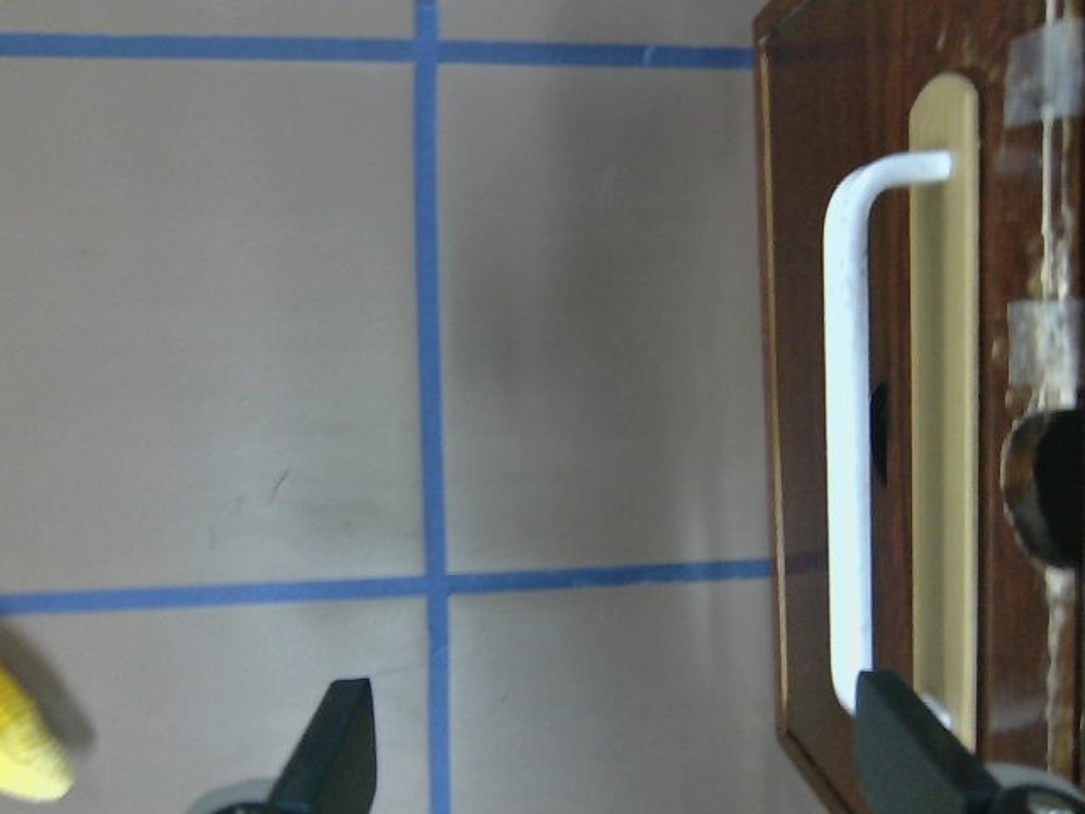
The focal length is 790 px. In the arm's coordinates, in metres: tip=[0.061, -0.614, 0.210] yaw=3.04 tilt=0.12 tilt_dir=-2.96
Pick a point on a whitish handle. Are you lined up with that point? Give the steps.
Whitish handle: at (909, 168)
Where the gripper would land: (523, 496)
Error right in the picture: about 0.095 m
Error up in the picture: about 0.116 m
Picture right, in the arm's axes = (cos(yaw), sin(yaw)) = (cos(3.04), sin(3.04)) = (-0.995, 0.101)
Picture up, in the arm's axes = (-sin(yaw), cos(yaw)) = (-0.101, -0.995)
Move = error right * picture right + error up * picture up = 0.095 * (-0.995, 0.101) + 0.116 * (-0.101, -0.995) = (-0.106, -0.106) m
Target = tip + move = (0.061, -0.614) + (-0.106, -0.106) = (-0.045, -0.720) m
Distance to move = sqrt((-0.106)^2 + (-0.106)^2) = 0.150 m
Lined up (within 0.02 m)? 0.150 >= 0.02, so no
